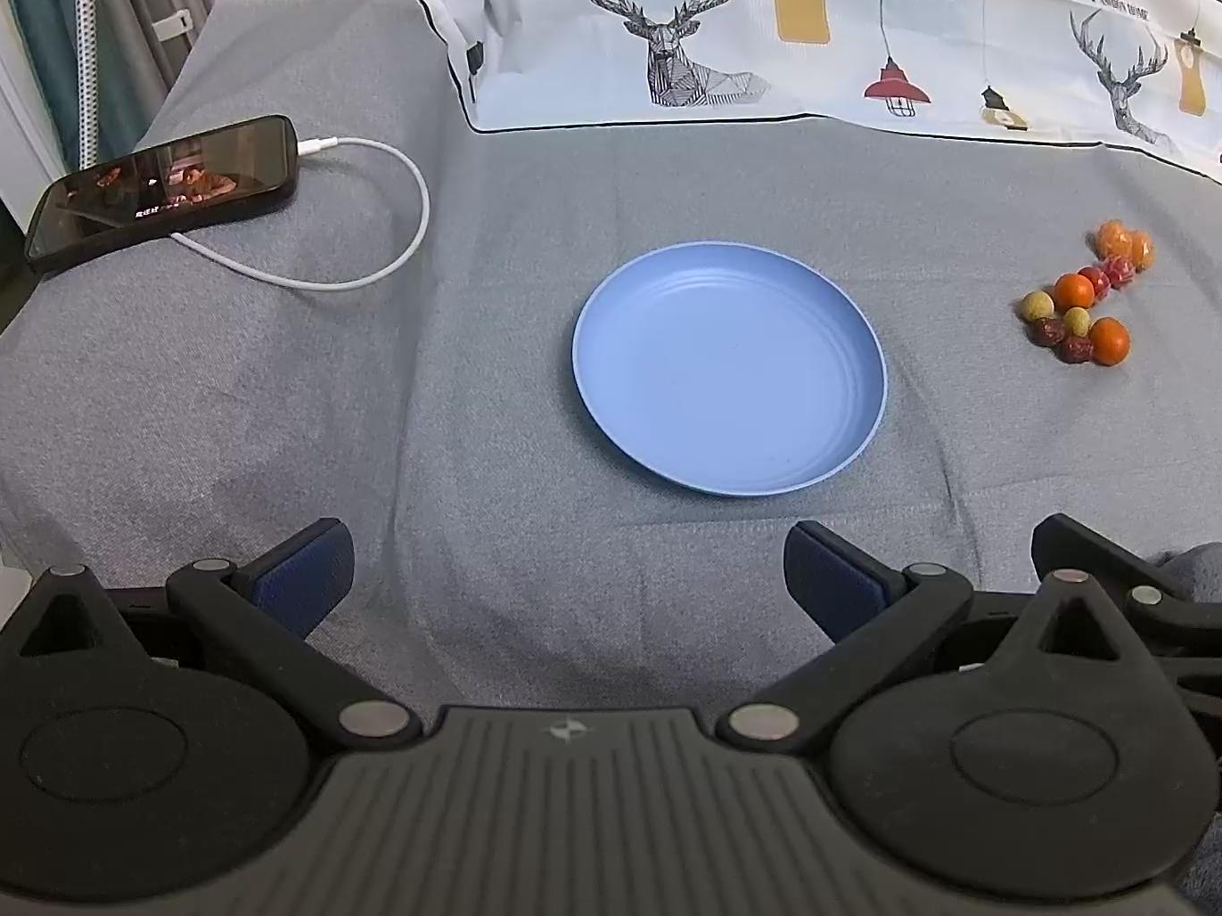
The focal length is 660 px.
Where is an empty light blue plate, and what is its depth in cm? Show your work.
Position in the image: (730, 368)
Endpoints: (575, 328), (884, 411)
Span in pixels = sqrt((884 - 575)^2 + (411 - 328)^2) = 320 px
Actual span ≈ 19.7 cm
Distance = focal length * actual span / span in pixels = 660 * 19.7 / 320 = 40.6 cm
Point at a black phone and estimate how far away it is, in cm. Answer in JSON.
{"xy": [165, 199], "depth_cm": 28.4}
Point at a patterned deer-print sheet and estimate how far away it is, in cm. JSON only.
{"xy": [682, 30], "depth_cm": 61.9}
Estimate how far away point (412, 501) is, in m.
0.36
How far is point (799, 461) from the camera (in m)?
0.36
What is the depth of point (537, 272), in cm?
47.7
